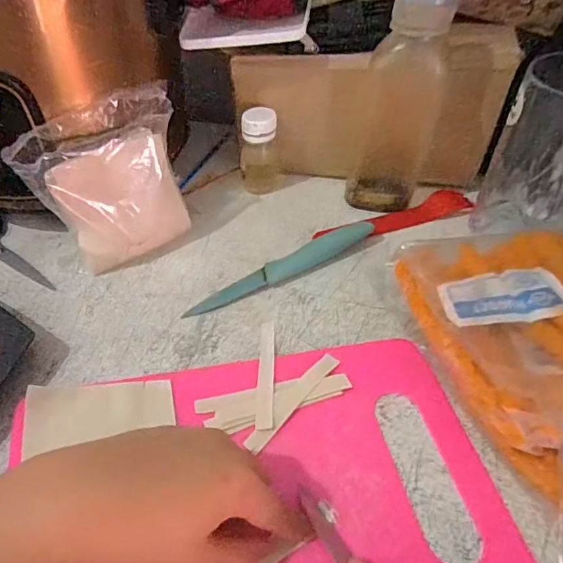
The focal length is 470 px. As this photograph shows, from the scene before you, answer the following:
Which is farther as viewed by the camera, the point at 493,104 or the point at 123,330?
the point at 493,104

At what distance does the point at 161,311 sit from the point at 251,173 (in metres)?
0.177

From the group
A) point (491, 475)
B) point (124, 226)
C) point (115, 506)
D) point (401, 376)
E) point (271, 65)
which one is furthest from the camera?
point (271, 65)

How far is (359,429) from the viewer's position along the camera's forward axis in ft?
1.034

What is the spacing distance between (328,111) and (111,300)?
0.260 metres

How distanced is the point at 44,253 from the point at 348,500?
1.085 feet

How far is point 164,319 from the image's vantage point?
367mm

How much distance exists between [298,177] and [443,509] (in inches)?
12.85

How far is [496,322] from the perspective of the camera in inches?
12.51

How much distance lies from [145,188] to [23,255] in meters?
0.143

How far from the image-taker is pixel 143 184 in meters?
0.373

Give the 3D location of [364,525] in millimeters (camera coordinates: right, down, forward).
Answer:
(45, 140, 274)

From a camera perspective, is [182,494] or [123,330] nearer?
[182,494]

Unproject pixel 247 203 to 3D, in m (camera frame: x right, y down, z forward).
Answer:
(-0.038, -0.078, 0.474)

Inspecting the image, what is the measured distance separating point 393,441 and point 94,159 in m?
0.295

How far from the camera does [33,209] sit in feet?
1.335

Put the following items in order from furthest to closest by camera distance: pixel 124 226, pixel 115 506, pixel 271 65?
pixel 271 65 → pixel 124 226 → pixel 115 506

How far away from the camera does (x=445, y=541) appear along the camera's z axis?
275mm

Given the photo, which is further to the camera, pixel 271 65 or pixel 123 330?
pixel 271 65

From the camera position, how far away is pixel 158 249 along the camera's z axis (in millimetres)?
418

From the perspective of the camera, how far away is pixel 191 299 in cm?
38.5

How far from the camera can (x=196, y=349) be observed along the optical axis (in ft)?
1.152

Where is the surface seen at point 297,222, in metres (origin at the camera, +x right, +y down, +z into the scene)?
(0.011, -0.056, 0.460)
